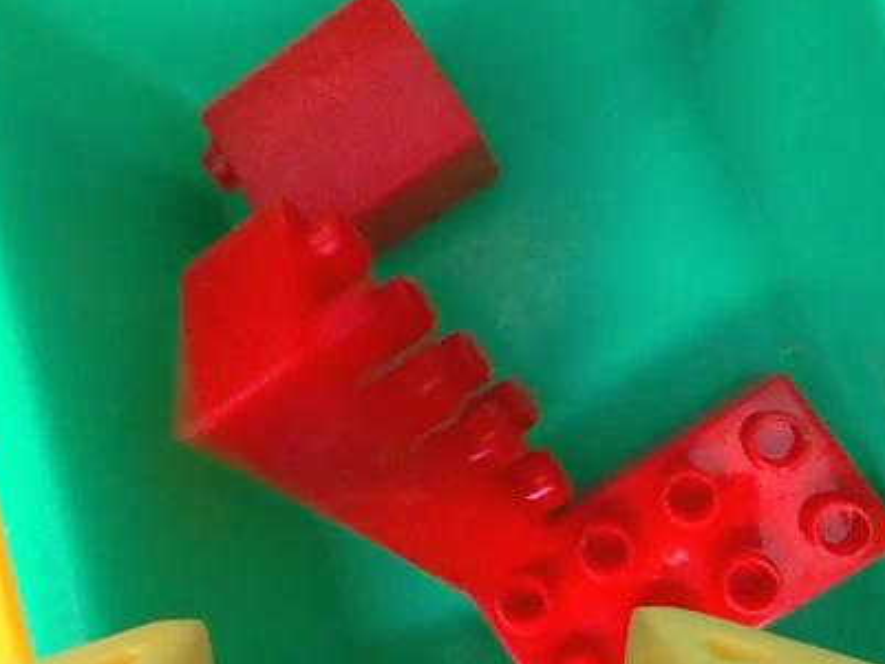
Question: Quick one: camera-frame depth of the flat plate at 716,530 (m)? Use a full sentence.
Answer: The flat plate at 716,530 sits 0.139 metres from the camera.

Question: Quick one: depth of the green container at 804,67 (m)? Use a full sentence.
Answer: The green container at 804,67 sits 0.111 metres from the camera.

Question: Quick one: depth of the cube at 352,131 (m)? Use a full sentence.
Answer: The cube at 352,131 sits 0.140 metres from the camera.

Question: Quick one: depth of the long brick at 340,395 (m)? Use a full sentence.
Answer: The long brick at 340,395 sits 0.109 metres from the camera.

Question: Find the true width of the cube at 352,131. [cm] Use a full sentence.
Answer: To grasp the cube at 352,131, the gripper must open about 3.8 centimetres.

